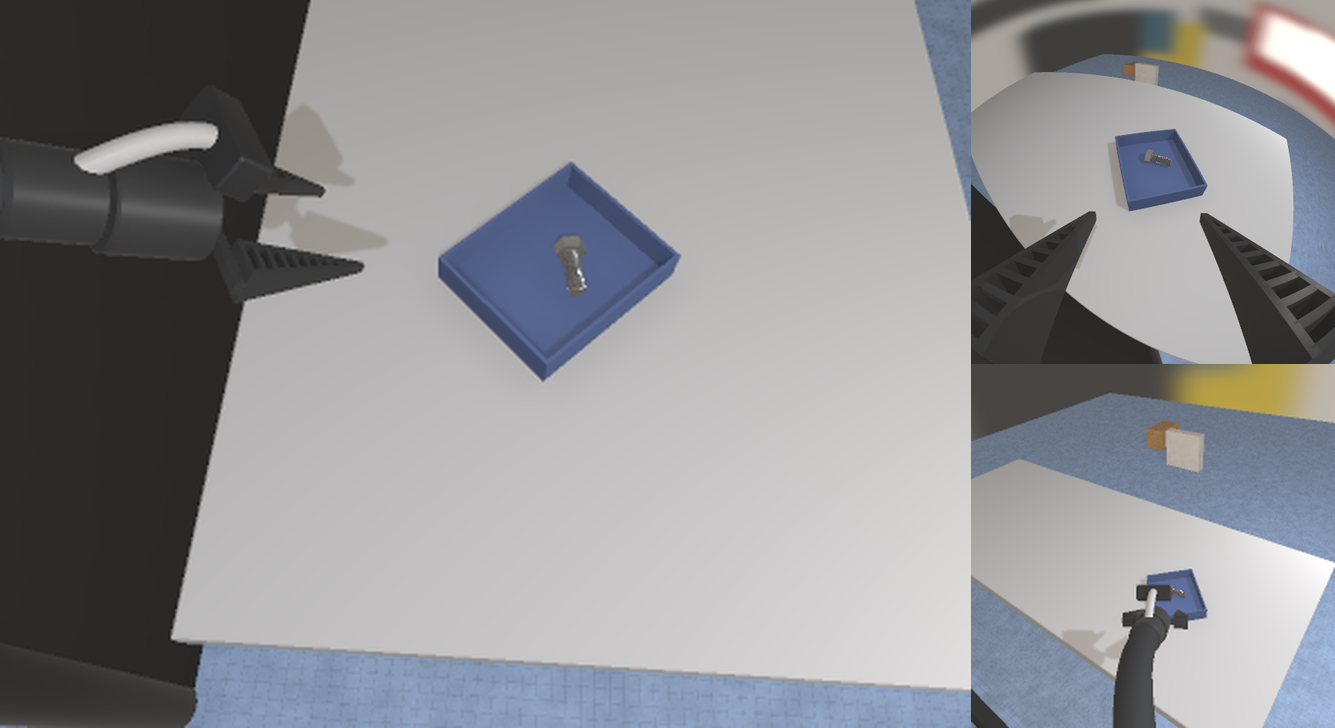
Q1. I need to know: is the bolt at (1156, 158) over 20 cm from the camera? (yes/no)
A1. yes

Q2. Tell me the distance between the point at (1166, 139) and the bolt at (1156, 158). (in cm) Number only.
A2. 8.6

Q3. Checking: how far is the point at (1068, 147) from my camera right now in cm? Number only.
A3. 37.4

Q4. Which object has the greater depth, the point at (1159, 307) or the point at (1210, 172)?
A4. point at (1210, 172)

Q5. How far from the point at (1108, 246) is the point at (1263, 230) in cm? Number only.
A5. 28.5

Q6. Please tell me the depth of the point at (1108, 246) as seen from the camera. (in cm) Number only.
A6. 24.6

